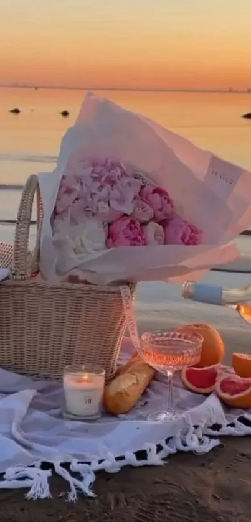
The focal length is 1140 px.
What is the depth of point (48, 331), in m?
2.04
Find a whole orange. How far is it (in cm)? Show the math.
Position in the image: (208, 344)
Opposite edges: (198, 324), (217, 363)
Span in pixels = sqrt((217 - 198)**2 + (363 - 324)**2) = 43 px
Actual span ~ 8.1 cm
Depth = focal length * actual span / span in pixels = 1140 * 8.1 / 43 = 214.7 cm
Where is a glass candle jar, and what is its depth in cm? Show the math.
Position in the image: (83, 392)
Opposite edges: (82, 419), (83, 366)
Span in pixels = sqrt((83 - 82)**2 + (419 - 366)**2) = 53 px
Actual span ~ 8.9 cm
Depth = focal length * actual span / span in pixels = 1140 * 8.9 / 53 = 191.4 cm
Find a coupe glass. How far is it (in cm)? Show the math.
Position in the image: (170, 359)
Opposite edges: (162, 421), (174, 331)
Span in pixels = sqrt((174 - 162)**2 + (421 - 331)**2) = 91 px
Actual span ~ 15.3 cm
Depth = focal length * actual span / span in pixels = 1140 * 15.3 / 91 = 191.7 cm
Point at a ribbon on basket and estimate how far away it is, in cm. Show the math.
Position in the image: (130, 316)
Opposite edges: (123, 285), (139, 353)
Span in pixels = sqrt((139 - 123)**2 + (353 - 285)**2) = 70 px
Actual span ~ 12.2 cm
Depth = focal length * actual span / span in pixels = 1140 * 12.2 / 70 = 198.7 cm
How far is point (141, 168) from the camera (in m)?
2.05
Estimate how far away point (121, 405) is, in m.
1.91
